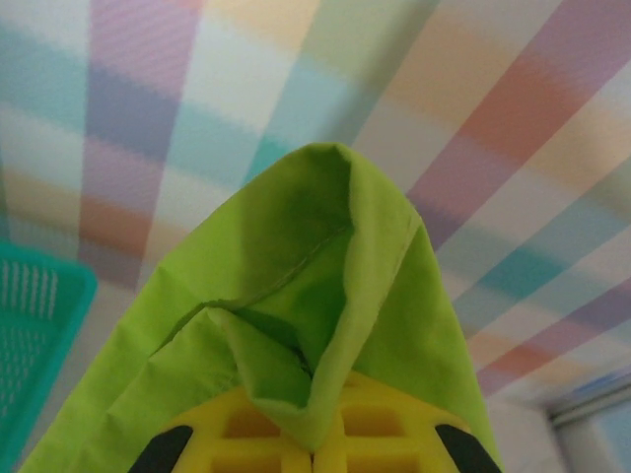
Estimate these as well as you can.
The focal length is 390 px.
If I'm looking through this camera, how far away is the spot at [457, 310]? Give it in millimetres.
I'd estimate 592 millimetres.
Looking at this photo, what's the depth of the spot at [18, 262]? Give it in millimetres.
The spot at [18, 262] sits about 451 millimetres away.
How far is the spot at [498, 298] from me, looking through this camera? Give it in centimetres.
56.6 centimetres from the camera.
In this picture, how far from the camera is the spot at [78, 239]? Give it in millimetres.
525 millimetres, roughly.
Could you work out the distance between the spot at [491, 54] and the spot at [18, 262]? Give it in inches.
Straight line: 21.6 inches.
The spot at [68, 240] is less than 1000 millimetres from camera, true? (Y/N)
Y
